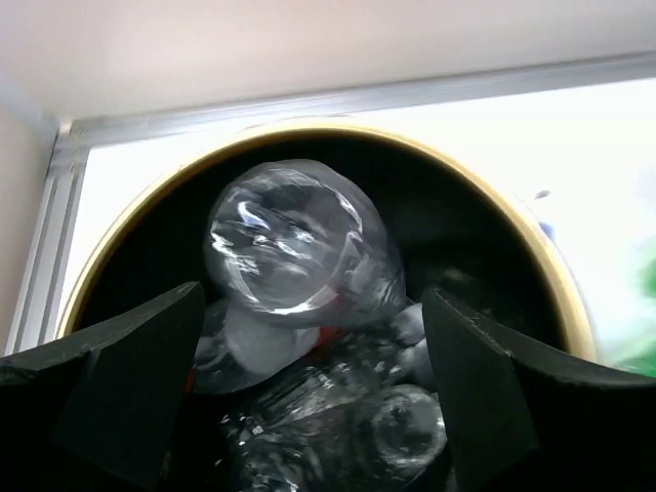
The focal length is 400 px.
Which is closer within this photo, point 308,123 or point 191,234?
point 308,123

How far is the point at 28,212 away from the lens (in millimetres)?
534

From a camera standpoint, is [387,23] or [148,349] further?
[387,23]

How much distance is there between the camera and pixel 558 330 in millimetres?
162

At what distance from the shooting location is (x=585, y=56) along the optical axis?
20.77 inches

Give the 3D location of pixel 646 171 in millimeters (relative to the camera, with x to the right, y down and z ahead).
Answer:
(368, -90, 460)

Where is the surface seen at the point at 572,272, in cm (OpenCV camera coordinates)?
(26.0, 2.4, 42.4)

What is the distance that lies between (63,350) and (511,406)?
0.092 meters

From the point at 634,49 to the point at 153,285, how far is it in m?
0.645

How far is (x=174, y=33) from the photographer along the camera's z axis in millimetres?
466

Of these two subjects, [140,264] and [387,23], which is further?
[387,23]

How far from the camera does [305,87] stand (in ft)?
1.814

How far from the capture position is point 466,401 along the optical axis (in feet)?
0.336

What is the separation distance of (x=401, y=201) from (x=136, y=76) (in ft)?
1.493

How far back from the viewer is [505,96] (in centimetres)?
52.1

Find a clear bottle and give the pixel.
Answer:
(292, 246)

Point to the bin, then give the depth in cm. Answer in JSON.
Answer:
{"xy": [542, 256], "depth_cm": 17.1}

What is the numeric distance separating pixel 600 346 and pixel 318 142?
14.24 inches

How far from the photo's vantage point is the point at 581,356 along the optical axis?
0.151 m
